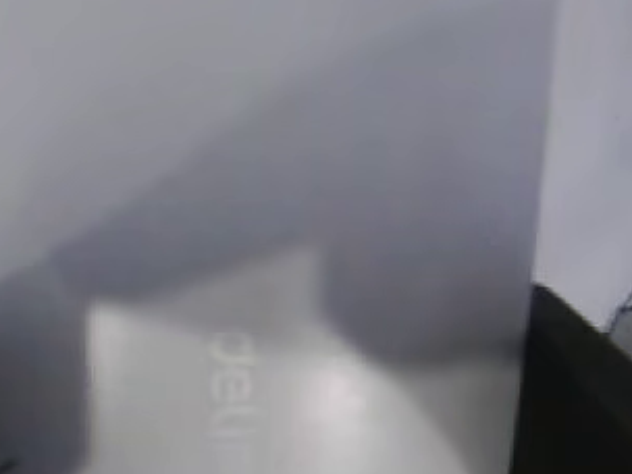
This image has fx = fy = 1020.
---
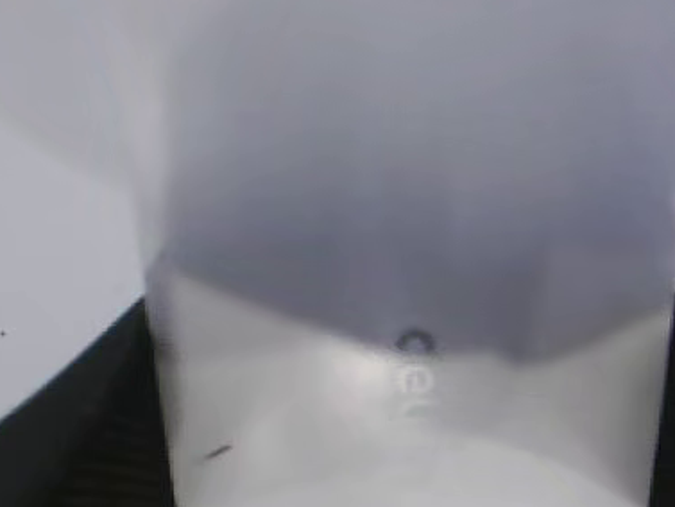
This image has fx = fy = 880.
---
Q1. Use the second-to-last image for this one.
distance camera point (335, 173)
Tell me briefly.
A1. Point (335, 173) sits about 11 centimetres away.

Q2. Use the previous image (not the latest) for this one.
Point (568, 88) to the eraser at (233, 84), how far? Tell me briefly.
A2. It's about 16 centimetres.

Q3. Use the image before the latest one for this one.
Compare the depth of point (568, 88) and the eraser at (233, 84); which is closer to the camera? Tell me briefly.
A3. The nearer one is the eraser at (233, 84).

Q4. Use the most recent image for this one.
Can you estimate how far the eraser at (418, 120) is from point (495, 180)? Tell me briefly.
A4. The distance is about 1 centimetre.

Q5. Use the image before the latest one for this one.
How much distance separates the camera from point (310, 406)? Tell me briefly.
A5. Point (310, 406) sits about 12 centimetres away.

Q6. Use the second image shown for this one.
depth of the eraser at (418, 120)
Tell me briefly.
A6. It's roughly 10 centimetres from the lens.

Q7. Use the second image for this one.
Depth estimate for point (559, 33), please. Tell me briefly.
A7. About 9 centimetres.

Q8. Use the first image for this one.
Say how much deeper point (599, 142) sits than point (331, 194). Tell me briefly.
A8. 15 centimetres more distance.

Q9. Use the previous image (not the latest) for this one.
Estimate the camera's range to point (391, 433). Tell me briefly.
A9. Around 12 centimetres.

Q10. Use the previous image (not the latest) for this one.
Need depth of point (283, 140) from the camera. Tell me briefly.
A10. I'd estimate 10 centimetres.

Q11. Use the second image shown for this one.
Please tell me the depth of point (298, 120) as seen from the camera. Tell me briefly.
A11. I'd say 10 centimetres.

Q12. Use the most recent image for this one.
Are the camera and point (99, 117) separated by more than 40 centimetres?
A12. No.

